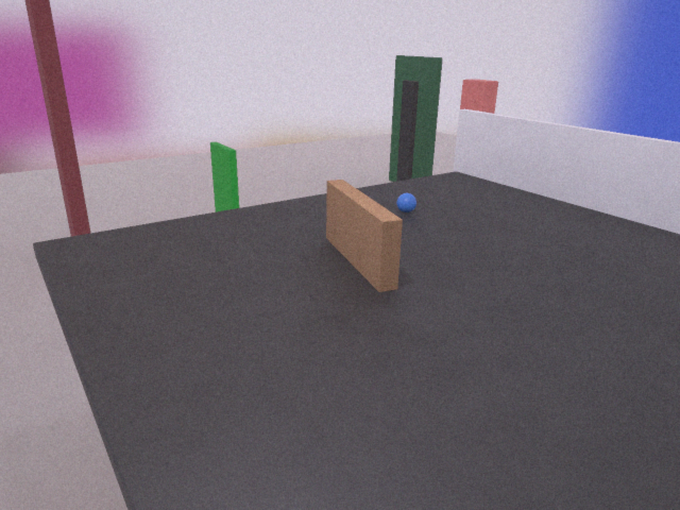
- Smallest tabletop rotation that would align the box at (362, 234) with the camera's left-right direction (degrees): 69 deg
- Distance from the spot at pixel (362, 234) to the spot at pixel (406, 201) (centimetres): 31.2 centimeters
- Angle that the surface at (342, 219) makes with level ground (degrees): 90 deg
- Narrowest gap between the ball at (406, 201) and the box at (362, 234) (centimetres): 18.1 centimeters
